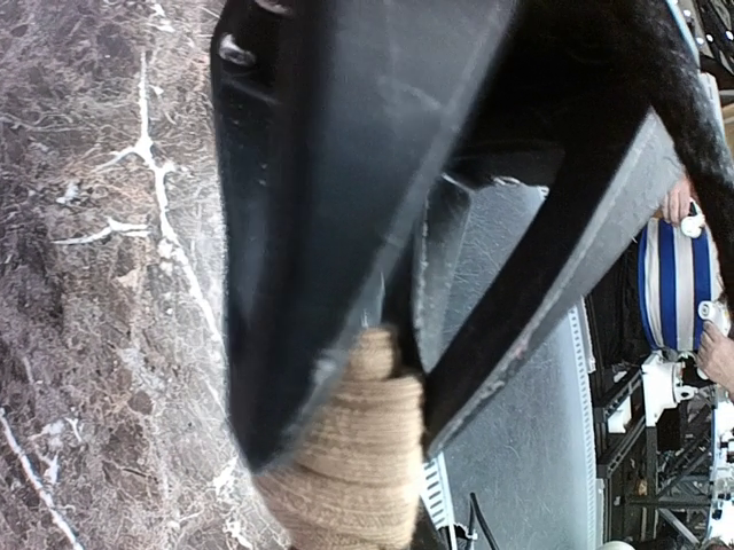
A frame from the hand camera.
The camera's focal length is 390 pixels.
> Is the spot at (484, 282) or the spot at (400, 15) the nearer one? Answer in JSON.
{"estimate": "spot at (400, 15)"}
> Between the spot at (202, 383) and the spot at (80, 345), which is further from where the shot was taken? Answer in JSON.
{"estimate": "spot at (202, 383)"}
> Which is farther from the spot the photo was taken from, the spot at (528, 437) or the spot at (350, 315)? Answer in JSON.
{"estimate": "spot at (528, 437)"}
